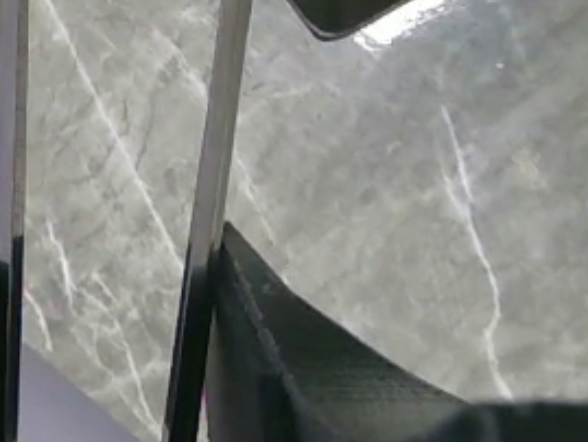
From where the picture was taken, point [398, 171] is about 0.288 metres away.
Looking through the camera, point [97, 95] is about 0.282 metres away.
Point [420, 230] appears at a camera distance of 0.300 metres.
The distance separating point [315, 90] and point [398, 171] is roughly 0.039 metres.
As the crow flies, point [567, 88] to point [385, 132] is 0.054 metres.
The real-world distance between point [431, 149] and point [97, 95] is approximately 0.111 metres.
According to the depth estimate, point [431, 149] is 0.281 metres from the camera.
